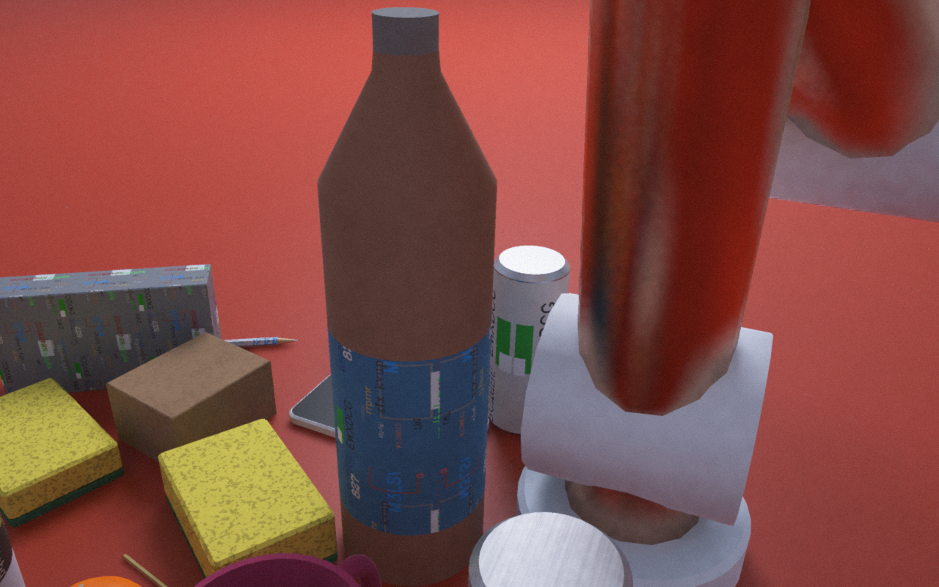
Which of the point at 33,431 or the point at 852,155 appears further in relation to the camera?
the point at 33,431

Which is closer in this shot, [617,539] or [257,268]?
[617,539]

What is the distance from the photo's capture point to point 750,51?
0.275m

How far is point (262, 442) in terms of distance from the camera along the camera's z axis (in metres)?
0.509

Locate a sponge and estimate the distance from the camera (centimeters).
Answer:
(245, 499), 46.3 centimeters

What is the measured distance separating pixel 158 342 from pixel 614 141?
43.4 centimetres

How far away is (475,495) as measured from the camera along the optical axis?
452 mm

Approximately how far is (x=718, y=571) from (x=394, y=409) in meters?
0.200

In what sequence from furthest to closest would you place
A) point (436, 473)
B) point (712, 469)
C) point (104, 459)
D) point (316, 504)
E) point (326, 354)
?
point (326, 354)
point (104, 459)
point (316, 504)
point (436, 473)
point (712, 469)

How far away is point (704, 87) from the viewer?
0.281 meters

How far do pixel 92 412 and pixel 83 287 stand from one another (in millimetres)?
95

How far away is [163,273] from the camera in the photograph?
611 mm

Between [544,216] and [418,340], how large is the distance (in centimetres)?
60.4

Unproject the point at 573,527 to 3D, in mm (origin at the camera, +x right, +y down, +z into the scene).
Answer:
(44, 99, 333)

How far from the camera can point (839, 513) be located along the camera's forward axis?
1.697ft

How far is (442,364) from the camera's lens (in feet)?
1.278

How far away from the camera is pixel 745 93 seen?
28.5 cm

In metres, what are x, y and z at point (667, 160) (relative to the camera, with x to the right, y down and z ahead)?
(0.076, -0.051, 0.303)
